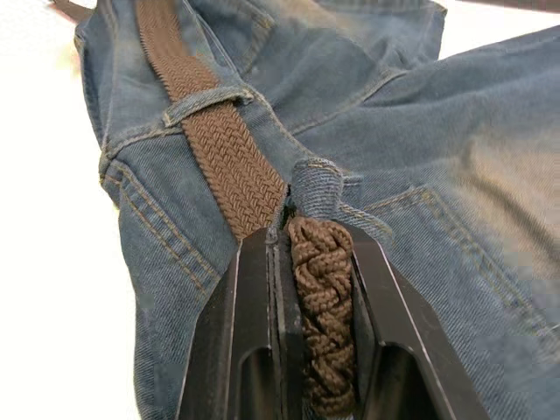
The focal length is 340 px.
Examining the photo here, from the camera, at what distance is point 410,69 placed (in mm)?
219

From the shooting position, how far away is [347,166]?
0.494 feet

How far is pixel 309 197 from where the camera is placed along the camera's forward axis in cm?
8.7

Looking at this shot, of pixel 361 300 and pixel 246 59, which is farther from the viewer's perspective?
pixel 246 59

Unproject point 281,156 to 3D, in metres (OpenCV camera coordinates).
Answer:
(0.001, -0.022, 0.146)

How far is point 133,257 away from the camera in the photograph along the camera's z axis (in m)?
0.127

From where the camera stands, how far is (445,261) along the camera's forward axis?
0.127 meters

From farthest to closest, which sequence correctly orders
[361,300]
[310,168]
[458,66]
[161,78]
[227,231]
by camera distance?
[458,66] > [161,78] > [227,231] > [310,168] > [361,300]

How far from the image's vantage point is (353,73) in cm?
21.4

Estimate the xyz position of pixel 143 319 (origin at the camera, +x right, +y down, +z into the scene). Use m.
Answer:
(-0.044, 0.037, 0.112)

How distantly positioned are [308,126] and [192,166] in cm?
6.6

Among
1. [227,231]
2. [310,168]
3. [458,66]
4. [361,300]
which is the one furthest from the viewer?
[458,66]

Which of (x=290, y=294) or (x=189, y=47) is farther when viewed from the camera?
(x=189, y=47)

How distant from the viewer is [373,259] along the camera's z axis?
70mm

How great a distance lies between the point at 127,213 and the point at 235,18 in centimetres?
17.0

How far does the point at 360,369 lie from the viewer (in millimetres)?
61

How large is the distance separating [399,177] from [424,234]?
30mm

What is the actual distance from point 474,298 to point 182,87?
0.149 metres

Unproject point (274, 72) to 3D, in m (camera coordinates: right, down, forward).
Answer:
(-0.002, -0.084, 0.213)

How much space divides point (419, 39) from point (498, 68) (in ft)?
0.194

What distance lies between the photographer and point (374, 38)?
24.7 cm

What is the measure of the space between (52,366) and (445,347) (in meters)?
0.137

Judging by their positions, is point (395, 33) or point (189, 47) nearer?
point (189, 47)
